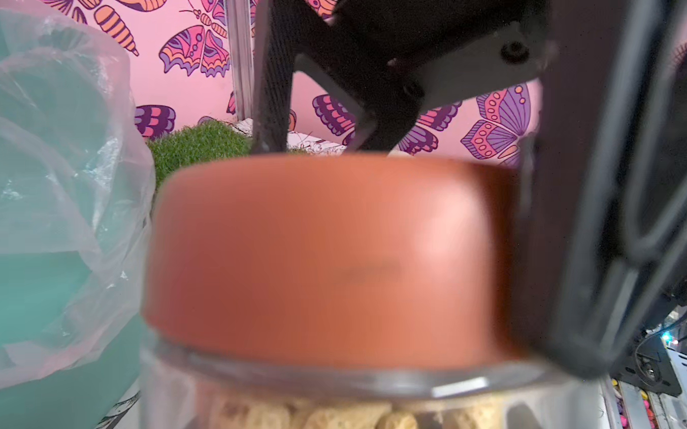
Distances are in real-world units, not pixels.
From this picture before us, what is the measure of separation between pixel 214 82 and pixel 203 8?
0.125 m

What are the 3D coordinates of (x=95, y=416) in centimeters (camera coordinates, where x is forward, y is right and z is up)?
(28.0, -19.9, -15.4)

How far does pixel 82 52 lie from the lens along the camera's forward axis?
0.202 metres

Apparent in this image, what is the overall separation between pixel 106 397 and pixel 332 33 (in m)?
0.321

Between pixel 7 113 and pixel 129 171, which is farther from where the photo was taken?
pixel 129 171

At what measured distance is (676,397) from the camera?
34.1cm

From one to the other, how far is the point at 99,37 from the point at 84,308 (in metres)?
0.155

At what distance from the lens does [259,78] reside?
0.362ft

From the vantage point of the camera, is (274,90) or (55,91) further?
(55,91)

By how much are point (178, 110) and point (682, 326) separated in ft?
2.845

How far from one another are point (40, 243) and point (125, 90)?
102 mm

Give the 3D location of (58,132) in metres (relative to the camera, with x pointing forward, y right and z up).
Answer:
(0.185, -0.142, 0.038)

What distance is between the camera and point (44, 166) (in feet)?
0.571

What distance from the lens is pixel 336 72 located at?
12.0cm

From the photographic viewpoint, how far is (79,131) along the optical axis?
197 mm

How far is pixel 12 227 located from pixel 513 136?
70.0cm

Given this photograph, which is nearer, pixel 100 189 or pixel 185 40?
pixel 100 189

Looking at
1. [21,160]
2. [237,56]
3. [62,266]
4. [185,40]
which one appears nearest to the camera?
[21,160]

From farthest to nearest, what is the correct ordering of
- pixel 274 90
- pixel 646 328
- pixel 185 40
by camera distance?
pixel 185 40
pixel 646 328
pixel 274 90

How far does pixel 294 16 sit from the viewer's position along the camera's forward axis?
112mm

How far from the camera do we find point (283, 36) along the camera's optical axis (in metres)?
0.110

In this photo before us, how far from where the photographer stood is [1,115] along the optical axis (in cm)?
16.3

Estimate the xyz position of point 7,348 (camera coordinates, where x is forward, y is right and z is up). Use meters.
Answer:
(0.185, -0.174, -0.066)
